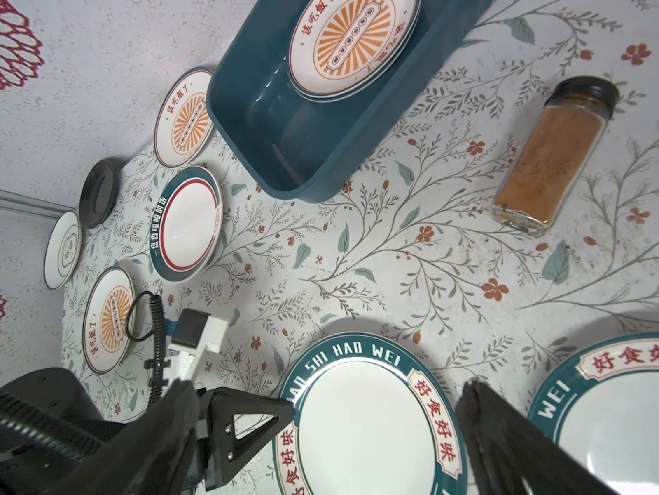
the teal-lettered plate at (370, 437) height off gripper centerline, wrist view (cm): down by 19.1
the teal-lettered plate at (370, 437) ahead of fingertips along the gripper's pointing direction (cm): 9.6
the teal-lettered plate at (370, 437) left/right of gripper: right
